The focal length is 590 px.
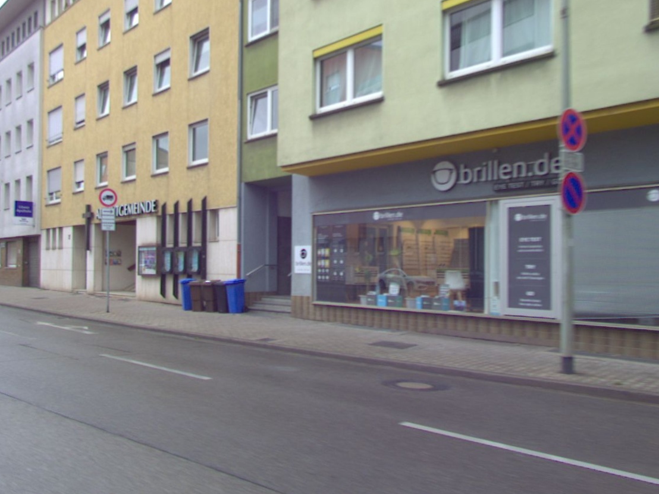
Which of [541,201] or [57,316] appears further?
[57,316]

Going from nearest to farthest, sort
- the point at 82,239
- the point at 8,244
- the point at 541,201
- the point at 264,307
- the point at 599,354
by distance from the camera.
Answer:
the point at 599,354 → the point at 541,201 → the point at 264,307 → the point at 82,239 → the point at 8,244

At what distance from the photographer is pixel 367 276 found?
52.1ft

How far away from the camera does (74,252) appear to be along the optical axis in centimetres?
2677

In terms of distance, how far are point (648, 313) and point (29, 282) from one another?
3073cm

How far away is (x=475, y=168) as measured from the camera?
12038 mm

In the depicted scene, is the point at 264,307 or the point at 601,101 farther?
the point at 264,307

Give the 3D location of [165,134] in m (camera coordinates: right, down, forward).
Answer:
(-5.87, -3.90, 20.87)

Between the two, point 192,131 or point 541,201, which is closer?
point 541,201

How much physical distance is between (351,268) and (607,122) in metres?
7.36

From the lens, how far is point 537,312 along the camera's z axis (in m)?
11.0

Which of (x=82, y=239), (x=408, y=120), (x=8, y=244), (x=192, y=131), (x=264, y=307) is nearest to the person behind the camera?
(x=408, y=120)

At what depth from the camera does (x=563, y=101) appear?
837cm

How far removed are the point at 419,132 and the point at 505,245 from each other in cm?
268

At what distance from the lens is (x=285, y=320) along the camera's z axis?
1566 cm

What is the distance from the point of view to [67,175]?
2723cm

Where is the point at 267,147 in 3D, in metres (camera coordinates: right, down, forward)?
(-1.77, -2.74, 16.74)

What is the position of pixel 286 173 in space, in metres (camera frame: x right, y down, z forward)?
(-1.18, -1.95, 16.14)

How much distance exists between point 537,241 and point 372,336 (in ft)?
12.3

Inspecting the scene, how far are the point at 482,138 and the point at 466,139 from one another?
0.28 meters

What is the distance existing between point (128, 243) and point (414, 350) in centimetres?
1888

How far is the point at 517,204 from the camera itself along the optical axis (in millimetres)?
11309

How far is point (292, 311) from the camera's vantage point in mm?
15788
